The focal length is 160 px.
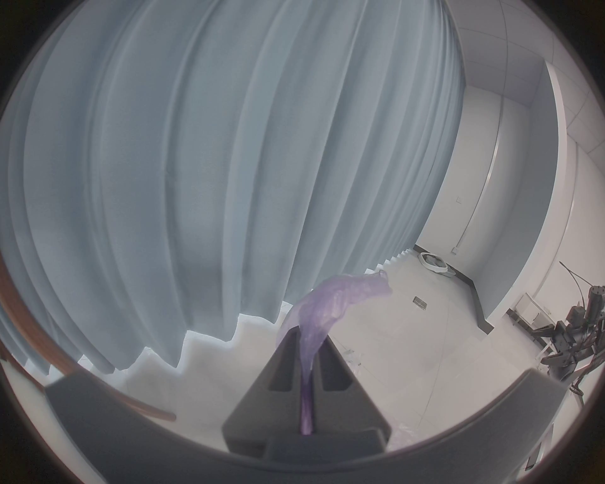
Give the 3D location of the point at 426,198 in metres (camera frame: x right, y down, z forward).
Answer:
(1.229, -0.437, 1.345)

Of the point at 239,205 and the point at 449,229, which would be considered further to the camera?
the point at 449,229

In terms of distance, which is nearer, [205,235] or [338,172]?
[205,235]

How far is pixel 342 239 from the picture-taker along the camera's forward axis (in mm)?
722

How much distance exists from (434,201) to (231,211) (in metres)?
2.36

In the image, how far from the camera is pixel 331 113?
0.31 metres

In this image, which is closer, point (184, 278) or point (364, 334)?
point (184, 278)

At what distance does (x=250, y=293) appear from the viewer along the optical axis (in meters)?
0.53

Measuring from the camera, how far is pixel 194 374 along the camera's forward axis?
1.226 ft

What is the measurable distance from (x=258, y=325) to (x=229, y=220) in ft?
1.70

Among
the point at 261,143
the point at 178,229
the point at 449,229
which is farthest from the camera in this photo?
the point at 449,229

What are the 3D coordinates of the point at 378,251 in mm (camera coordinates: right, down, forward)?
(571, 68, 1154)

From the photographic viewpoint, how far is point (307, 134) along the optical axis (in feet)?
1.09

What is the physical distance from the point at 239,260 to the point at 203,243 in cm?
13.9

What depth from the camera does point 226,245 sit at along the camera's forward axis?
1.006 feet

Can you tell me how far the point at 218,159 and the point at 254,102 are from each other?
0.12m

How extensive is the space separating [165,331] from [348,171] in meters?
0.69

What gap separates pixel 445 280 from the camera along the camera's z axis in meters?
1.51

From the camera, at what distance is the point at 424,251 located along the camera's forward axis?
2.00m

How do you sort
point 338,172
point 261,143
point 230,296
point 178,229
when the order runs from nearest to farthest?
point 178,229, point 261,143, point 230,296, point 338,172

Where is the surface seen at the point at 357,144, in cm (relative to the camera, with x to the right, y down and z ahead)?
(16.5, -29.4, 43.2)

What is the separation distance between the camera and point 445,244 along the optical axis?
1.79 m

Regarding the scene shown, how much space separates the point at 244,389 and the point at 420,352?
2.786 ft
